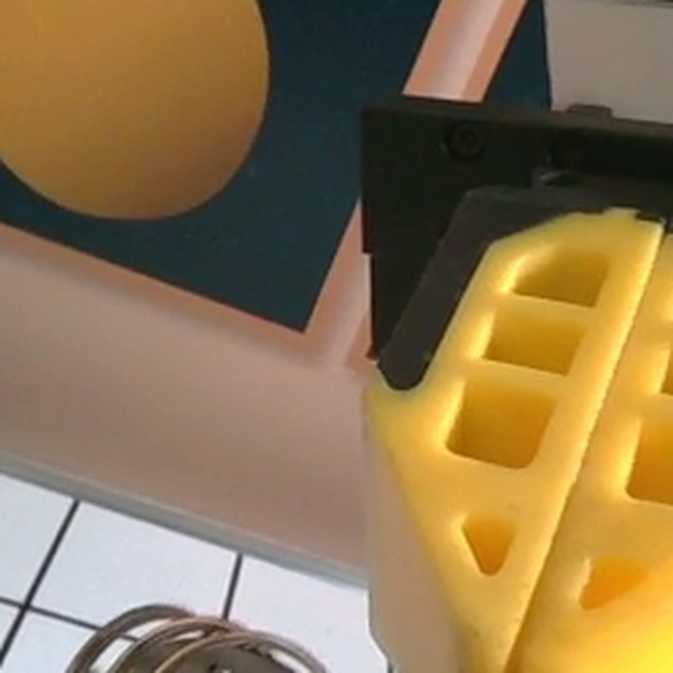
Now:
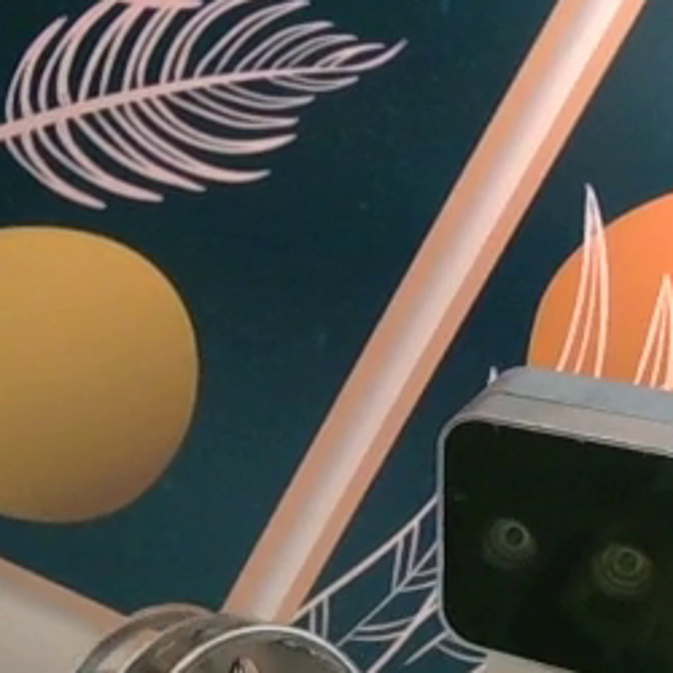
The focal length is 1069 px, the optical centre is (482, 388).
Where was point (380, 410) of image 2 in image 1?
[462, 71]
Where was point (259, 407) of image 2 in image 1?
[335, 79]
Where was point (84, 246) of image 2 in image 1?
out of view
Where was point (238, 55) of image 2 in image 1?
out of view
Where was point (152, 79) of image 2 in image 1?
out of view
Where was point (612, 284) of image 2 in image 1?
out of view
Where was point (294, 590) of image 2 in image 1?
hidden
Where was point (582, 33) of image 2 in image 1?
out of view
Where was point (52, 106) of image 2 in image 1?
out of view
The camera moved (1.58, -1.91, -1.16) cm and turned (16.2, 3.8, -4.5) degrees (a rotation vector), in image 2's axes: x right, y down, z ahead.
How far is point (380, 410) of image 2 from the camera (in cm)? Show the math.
Same point in image 1: (462, 71)
Lens distortion: small
With the camera's turn undone = (462, 71) rotated by (-16.2, -3.8, 4.5) degrees = (405, 378)
Shift in y = 378 - 410 = -32 px
Pixels from centre = 378 - 388 = -10 px
Depth = (focal length * move down - pixels from centre * move ahead) / shift = (1069 * (-1.91) - (-10) * (-1.16)) / (-32) = (-2041.79 - 11.6) / (-32) = -2053.39 / (-32) = 64.2 cm
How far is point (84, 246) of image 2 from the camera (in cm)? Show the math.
Same point in image 1: out of view, so can't triangulate
Estimated depth ~ 59.8 cm
